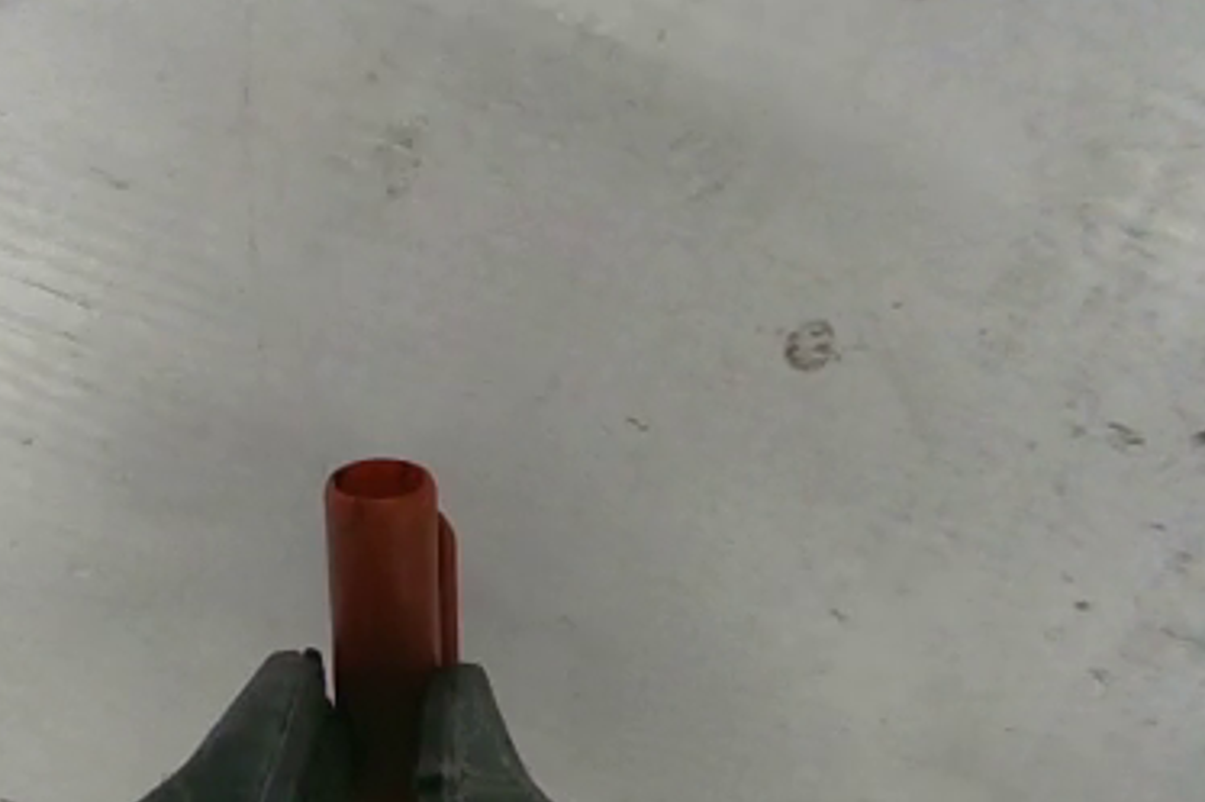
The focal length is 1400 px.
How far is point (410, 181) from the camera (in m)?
0.17
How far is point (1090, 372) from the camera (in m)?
0.18
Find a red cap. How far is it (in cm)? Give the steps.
Pixel: (378, 584)
Edges: (334, 656), (460, 649)
Span in pixels = √((460 − 334)² + (656 − 649)²) = 126 px
Actual span ≈ 1.3 cm
Distance = focal length × actual span ÷ span in pixels = 1400 × 1.3 ÷ 126 = 14.4 cm
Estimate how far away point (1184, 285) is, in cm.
18.0
